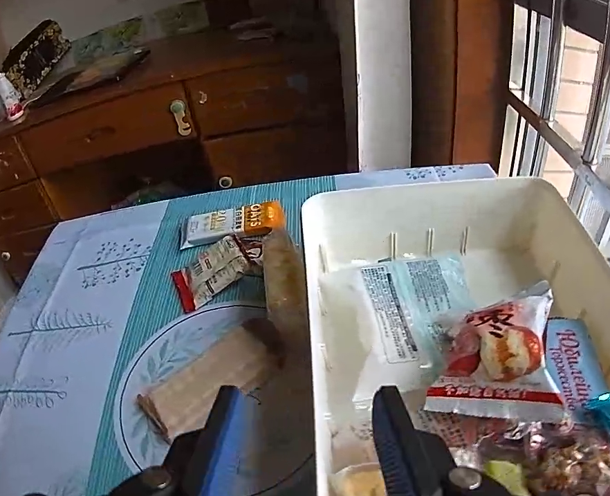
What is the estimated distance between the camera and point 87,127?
93.1cm

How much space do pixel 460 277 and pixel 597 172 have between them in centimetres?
24.0

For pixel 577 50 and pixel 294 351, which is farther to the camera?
pixel 577 50

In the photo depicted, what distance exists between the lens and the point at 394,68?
0.679 meters

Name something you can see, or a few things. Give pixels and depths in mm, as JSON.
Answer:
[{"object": "white bin", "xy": [445, 188], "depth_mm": 376}]

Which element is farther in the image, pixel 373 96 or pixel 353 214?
pixel 373 96

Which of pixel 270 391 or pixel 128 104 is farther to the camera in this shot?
pixel 128 104

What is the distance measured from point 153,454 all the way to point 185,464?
264 mm

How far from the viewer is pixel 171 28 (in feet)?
4.140

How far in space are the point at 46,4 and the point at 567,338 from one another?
1.708m

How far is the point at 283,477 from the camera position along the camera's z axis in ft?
0.912

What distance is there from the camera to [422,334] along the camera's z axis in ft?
1.047

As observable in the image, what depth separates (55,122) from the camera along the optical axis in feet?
2.974

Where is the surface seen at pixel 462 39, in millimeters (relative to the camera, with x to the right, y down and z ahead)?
(243, -332, 574)

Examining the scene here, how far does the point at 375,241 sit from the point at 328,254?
4.8cm

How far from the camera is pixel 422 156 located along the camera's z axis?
2.646 ft

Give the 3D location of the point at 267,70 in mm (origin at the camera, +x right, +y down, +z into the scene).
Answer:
(-83, -393, 872)

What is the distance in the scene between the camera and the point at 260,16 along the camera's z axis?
3.816ft
